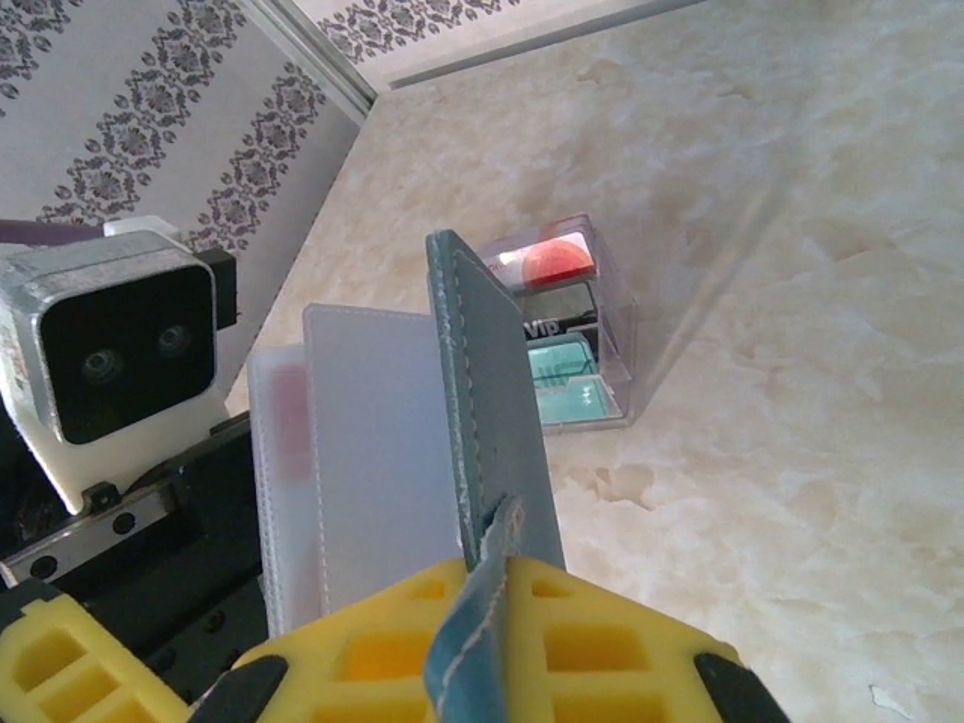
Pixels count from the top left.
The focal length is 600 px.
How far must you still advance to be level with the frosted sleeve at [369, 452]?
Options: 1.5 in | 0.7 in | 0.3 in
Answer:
1.5 in
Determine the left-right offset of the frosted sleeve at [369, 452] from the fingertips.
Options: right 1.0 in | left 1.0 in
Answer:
left 1.0 in
